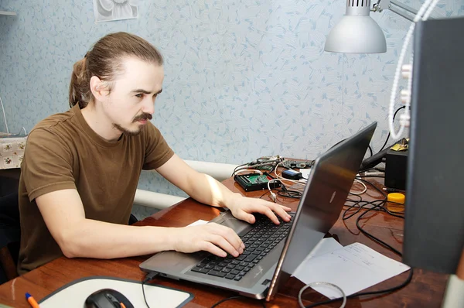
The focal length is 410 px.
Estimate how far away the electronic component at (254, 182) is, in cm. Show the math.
Edges: (238, 184), (278, 180)
Actual size ≈ 13.6 cm
Apparent size = √((278 − 238)² + (184 − 180)²) = 40 px
Depth = focal length × actual size ÷ apparent size = 410 × 13.6 ÷ 40 = 139.4 cm
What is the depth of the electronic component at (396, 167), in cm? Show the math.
Edges: (396, 151), (393, 189)
Actual size ≈ 12.0 cm
Apparent size = √((396 − 393)² + (189 − 151)²) = 38 px
Depth = focal length × actual size ÷ apparent size = 410 × 12.0 ÷ 38 = 129.5 cm
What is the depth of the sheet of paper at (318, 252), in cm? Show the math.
Edges: (291, 275), (336, 240)
Actual size ≈ 12.5 cm
Apparent size = √((336 − 291)² + (275 − 240)²) = 57 px
Depth = focal length × actual size ÷ apparent size = 410 × 12.5 ÷ 57 = 89.9 cm
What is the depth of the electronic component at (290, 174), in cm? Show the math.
Edges: (281, 173), (302, 176)
Actual size ≈ 7.4 cm
Apparent size = √((302 − 281)² + (176 − 173)²) = 21 px
Depth = focal length × actual size ÷ apparent size = 410 × 7.4 ÷ 21 = 144.5 cm
